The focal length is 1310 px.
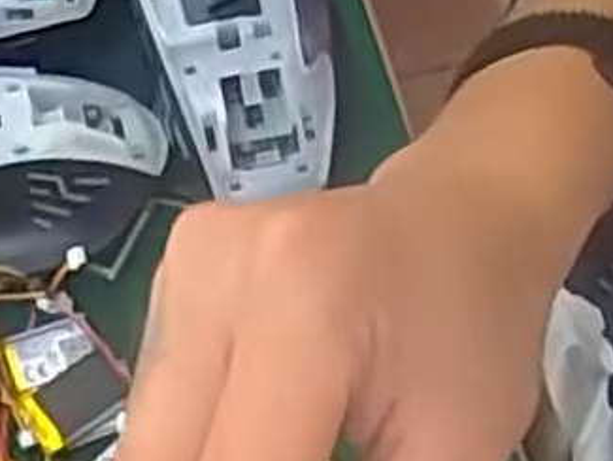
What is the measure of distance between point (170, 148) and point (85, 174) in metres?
0.040

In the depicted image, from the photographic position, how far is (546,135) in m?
0.310

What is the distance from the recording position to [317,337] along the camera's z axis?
0.726 ft

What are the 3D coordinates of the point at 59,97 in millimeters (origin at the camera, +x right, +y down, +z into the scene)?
(-79, -43, 415)

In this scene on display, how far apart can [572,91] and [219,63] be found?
0.135 meters

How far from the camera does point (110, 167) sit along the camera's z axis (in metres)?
0.402

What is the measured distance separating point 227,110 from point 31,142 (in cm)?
6.8

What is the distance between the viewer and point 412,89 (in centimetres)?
139.9

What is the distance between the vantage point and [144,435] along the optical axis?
0.231 meters

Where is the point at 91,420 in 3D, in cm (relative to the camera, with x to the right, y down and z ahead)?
(-6.3, 5.5, 38.3)

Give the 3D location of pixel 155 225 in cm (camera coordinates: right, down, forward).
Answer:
(-5.0, -0.2, 42.8)

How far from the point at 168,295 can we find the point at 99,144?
0.561 feet

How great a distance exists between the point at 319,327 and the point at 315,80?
0.219 m

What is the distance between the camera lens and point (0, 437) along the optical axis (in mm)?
377

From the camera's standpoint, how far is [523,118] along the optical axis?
1.037ft

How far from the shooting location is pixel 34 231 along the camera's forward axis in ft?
1.315

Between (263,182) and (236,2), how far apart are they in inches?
2.37

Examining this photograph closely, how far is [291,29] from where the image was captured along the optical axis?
431 millimetres
